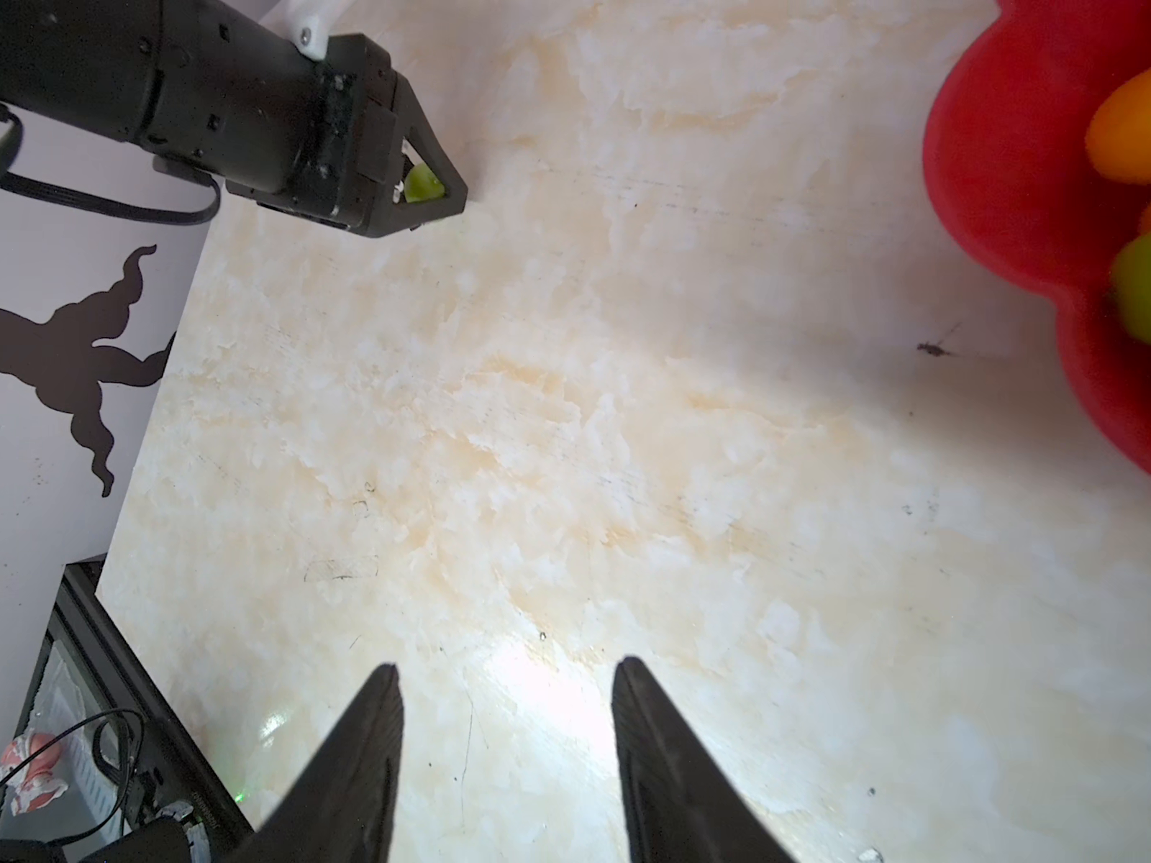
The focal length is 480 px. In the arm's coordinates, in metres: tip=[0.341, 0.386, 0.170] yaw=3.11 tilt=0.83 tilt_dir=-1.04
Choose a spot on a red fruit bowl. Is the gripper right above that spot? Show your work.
Red fruit bowl: at (1026, 205)
Going straight down, the gripper lands at: (667, 588)
Error right in the image ≈ 0.128 m
Error up in the image ≈ 0.123 m
Image right, in the arm's axes = (cos(yaw), sin(yaw)) = (cos(3.11), sin(3.11)) = (-1.000, 0.032)
Image up, in the arm's axes = (-sin(yaw), cos(yaw)) = (-0.032, -1.000)
Move = error right × image right + error up × image up = 0.128 × (-1.000, 0.032) + 0.123 × (-0.032, -1.000) = (-0.132, -0.119) m
Target = tip + move = (0.341, 0.386) + (-0.132, -0.119) = (0.209, 0.267) m
Length of the move = √((-0.132)² + (-0.119)²) = 0.178 m
Lined up (within 0.02 m)? 0.178 ≥ 0.02, so no
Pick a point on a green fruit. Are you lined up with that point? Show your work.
Green fruit: at (421, 184)
Going straight down, the gripper lands at: (667, 588)
Error right in the image ≈ -0.117 m
Error up in the image ≈ 0.210 m
Image right, in the arm's axes = (cos(yaw), sin(yaw)) = (cos(3.11), sin(3.11)) = (-1.000, 0.032)
Image up, in the arm's axes = (-sin(yaw), cos(yaw)) = (-0.032, -1.000)
Move = error right × image right + error up × image up = -0.117 × (-1.000, 0.032) + 0.210 × (-0.032, -1.000) = (0.110, -0.214) m
Target = tip + move = (0.341, 0.386) + (0.110, -0.214) = (0.451, 0.172) m
Length of the move = √(0.110² + (-0.214)²) = 0.241 m
Lined up (within 0.02 m)? 0.241 ≥ 0.02, so no
